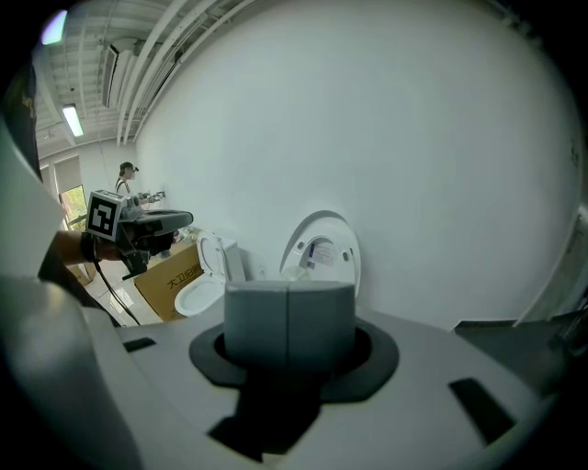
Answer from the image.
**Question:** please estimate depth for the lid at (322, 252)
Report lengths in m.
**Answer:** It's about 0.687 metres away.

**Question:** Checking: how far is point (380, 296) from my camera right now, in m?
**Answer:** 0.678 metres, roughly.

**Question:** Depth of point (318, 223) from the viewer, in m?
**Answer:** About 0.654 metres from the camera.

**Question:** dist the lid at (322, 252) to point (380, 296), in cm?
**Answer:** Just about 44.5 centimetres.

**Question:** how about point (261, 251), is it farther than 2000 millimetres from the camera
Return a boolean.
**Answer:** false

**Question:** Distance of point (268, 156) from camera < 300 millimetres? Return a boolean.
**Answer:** false

